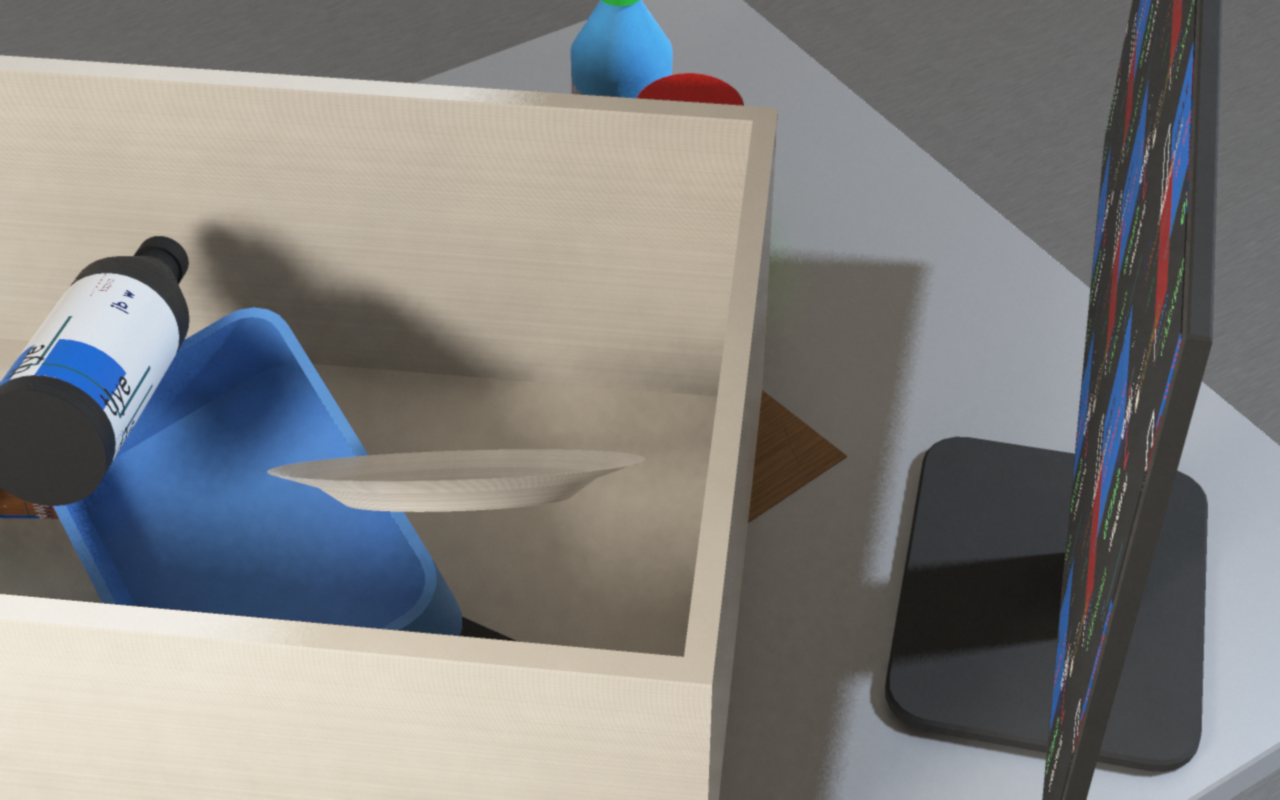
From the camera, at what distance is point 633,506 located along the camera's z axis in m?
1.186

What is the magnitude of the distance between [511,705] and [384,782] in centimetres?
9.3

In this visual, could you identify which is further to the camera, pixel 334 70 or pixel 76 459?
pixel 334 70

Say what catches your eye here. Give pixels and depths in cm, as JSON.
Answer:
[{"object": "monitor", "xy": [1122, 479], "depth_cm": 74.7}]

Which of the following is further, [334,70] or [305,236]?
[334,70]

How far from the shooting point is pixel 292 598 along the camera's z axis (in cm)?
109.2

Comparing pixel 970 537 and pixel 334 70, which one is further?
pixel 334 70

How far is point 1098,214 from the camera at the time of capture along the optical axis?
3.882ft

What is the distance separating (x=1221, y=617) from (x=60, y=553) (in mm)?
672

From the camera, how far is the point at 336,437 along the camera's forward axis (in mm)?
1136

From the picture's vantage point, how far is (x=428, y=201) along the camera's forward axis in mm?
1166

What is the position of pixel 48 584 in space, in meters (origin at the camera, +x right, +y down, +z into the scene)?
(-0.342, 0.107, 1.145)

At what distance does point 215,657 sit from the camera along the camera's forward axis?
0.852 meters

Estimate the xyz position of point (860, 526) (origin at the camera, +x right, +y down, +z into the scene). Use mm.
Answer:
(131, 75, 1178)

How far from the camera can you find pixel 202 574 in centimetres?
110.7

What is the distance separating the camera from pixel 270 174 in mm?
1166

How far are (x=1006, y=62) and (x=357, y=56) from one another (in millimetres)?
892

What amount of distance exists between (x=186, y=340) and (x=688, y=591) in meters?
0.318
